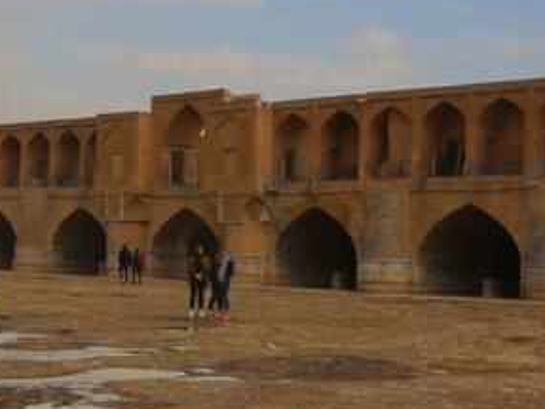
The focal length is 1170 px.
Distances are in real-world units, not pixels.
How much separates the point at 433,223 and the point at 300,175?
18.1 ft

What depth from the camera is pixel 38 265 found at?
41.4 metres

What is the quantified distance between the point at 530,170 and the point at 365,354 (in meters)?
15.9

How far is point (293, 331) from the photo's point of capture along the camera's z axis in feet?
59.6

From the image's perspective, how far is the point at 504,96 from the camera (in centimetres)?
3051

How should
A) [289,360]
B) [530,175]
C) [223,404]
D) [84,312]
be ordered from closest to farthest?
[223,404]
[289,360]
[84,312]
[530,175]

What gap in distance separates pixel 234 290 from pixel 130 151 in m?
8.64

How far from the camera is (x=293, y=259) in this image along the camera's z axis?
35.7 meters

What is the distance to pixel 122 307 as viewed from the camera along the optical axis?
22667 millimetres

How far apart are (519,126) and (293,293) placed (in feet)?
25.0

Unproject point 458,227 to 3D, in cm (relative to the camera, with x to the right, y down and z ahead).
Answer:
(516, 64, 3278)

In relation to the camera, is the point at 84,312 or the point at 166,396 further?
the point at 84,312

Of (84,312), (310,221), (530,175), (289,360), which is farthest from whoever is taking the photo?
(310,221)

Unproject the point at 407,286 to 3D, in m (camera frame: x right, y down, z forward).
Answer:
(3.63, 2.20, 31.65)

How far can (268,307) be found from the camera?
79.7 feet

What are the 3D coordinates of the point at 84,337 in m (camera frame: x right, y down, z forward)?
(-2.59, 1.83, 16.02)

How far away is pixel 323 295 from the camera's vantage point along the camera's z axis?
30037 millimetres

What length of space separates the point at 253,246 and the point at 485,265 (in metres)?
6.88

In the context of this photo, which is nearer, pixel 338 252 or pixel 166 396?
pixel 166 396

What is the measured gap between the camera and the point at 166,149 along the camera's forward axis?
3856 cm

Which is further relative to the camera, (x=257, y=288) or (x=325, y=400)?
(x=257, y=288)

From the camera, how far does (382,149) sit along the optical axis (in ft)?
113

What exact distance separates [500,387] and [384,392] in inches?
56.1
